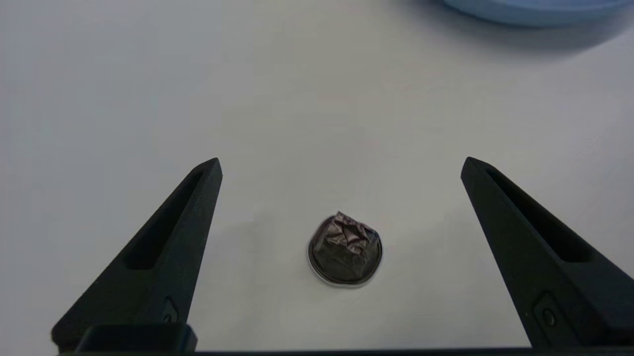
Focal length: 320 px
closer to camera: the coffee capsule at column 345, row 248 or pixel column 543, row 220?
Pixel column 543, row 220.
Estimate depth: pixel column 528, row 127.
Roughly 18.8 cm.
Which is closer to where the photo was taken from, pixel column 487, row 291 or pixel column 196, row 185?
Pixel column 196, row 185.
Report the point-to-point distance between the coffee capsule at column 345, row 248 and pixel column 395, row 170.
Roughly 6.3 cm.
